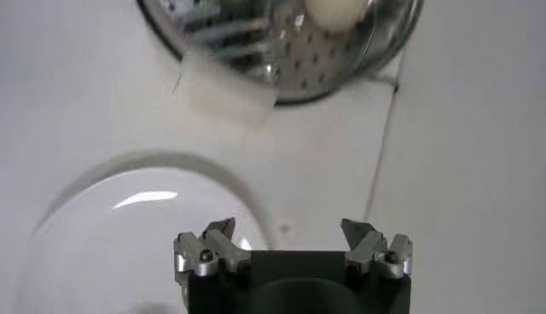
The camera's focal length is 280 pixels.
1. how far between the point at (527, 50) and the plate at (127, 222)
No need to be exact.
36 inches
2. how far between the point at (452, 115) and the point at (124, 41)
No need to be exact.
24 inches
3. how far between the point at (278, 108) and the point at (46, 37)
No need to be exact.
13 inches
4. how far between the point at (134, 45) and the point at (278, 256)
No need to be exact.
15 inches
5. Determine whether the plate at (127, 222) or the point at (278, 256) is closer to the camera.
the point at (278, 256)
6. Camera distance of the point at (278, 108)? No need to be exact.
18 inches
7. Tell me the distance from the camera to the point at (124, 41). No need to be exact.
15 inches
